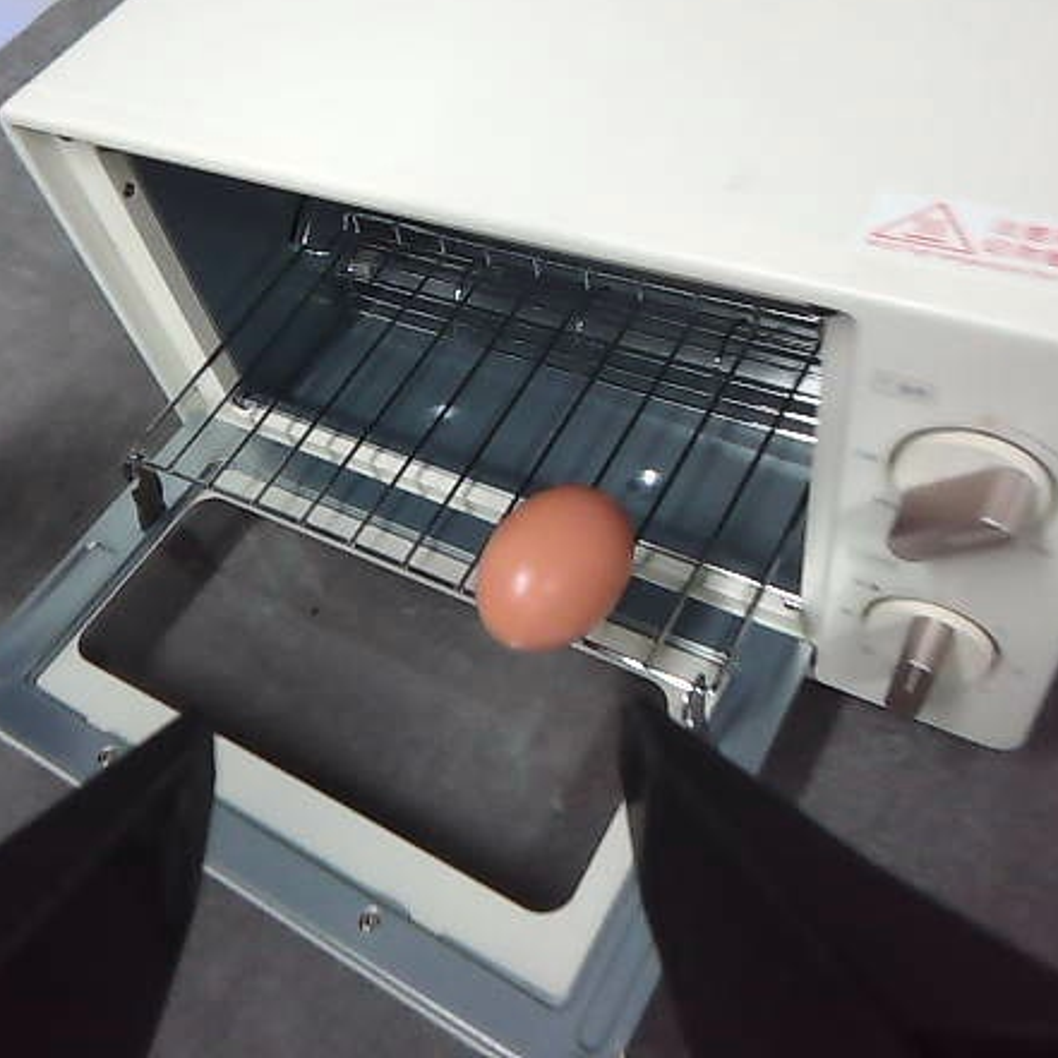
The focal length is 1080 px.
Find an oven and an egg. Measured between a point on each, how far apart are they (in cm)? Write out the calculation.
Oven: at (915, 373), depth ≈ 24.3 cm
Egg: at (552, 576), depth ≈ 34.2 cm
Difference in the image plane ≈ 8.7 cm
Depth difference = 34.2 - 24.3 = 9.9 cm
Straight-line distance = √(difference in the image plane² + depth difference²) = √(8.7² + 9.9²) = 13.2 cm
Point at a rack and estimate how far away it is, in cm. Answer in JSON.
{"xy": [421, 375], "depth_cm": 50.9}
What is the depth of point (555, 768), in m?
0.397
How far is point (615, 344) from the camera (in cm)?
45.7
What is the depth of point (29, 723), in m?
0.458
